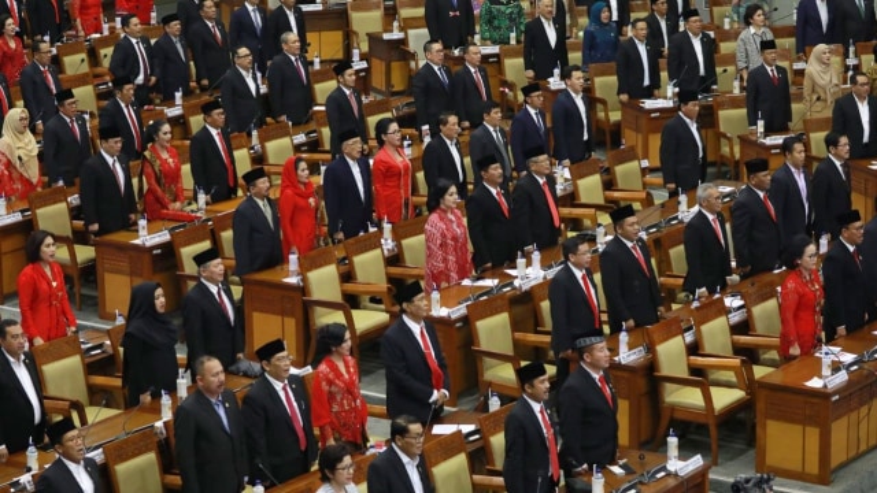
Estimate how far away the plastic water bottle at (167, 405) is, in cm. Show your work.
Endpoints: (165, 390), (167, 420)
Actual size ≈ 19.4 cm
Size in pixels = √((167 − 165)² + (420 − 390)²) = 30 px
Focal length ≈ 1960 px
Depth = focal length × actual size ÷ size in pixels = 1960 × 19.4 ÷ 30 = 1267.5 cm
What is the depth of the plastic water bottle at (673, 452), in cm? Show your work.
Endpoints: (673, 428), (673, 472)
Actual size ≈ 27.8 cm
Size in pixels = 472 − 428 = 44 px
Depth = focal length × actual size ÷ size in pixels = 1960 × 27.8 ÷ 44 = 1238.4 cm
